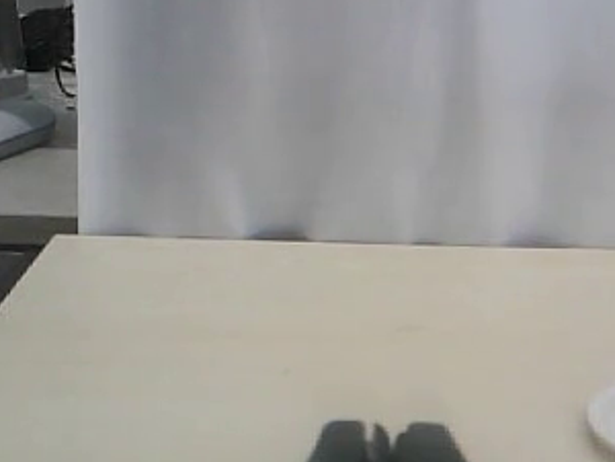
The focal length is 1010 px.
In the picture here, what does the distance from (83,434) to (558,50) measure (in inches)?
14.84

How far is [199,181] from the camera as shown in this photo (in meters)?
0.73

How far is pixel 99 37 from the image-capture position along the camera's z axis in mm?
693

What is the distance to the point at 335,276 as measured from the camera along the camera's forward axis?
0.69 m

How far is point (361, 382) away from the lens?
55.5 cm

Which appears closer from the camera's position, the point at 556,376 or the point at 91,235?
the point at 556,376

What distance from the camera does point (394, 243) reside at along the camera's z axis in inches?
28.86

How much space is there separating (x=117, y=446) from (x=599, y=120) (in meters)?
0.38

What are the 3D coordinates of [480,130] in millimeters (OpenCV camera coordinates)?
(118, -69, 684)

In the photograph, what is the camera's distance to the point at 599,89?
65.9cm

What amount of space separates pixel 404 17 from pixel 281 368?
245mm

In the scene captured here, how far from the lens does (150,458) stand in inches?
19.63

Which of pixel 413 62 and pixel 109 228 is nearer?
pixel 413 62

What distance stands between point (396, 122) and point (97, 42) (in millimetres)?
205

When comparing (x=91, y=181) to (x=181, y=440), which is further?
(x=91, y=181)

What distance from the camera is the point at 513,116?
0.68 m

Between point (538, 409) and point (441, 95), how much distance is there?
0.797 feet

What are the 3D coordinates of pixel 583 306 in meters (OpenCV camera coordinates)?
(0.176, 0.048, 0.631)

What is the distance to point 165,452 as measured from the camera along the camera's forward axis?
50.2 centimetres

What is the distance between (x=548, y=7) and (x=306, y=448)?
1.071 ft

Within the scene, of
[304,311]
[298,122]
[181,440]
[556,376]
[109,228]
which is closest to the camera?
[181,440]

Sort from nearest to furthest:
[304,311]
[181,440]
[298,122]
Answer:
[181,440], [304,311], [298,122]

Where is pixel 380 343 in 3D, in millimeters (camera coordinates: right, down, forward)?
(43, 67, 596)
